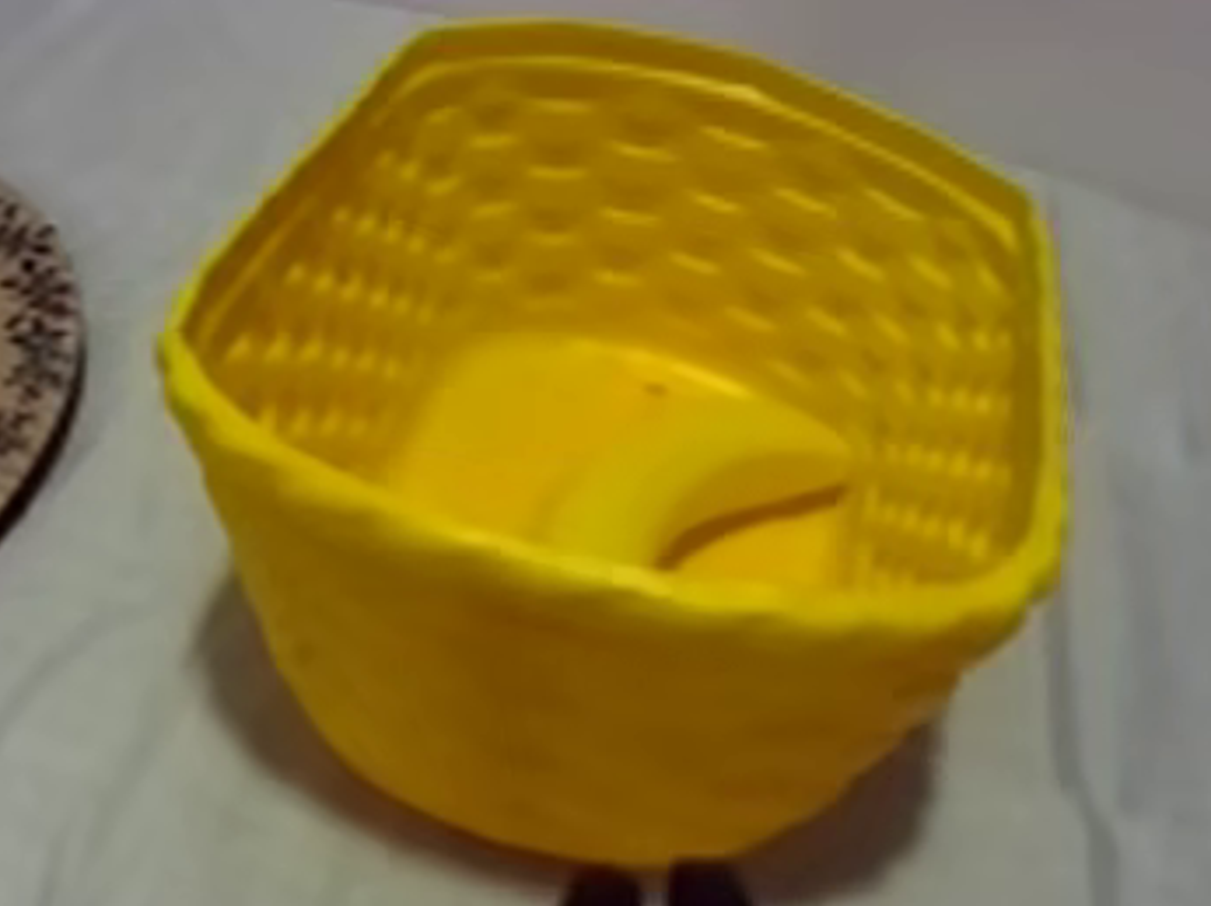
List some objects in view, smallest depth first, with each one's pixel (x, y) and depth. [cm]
- yellow basket: [733, 218]; 39.7 cm
- yellow toy banana: [691, 466]; 39.9 cm

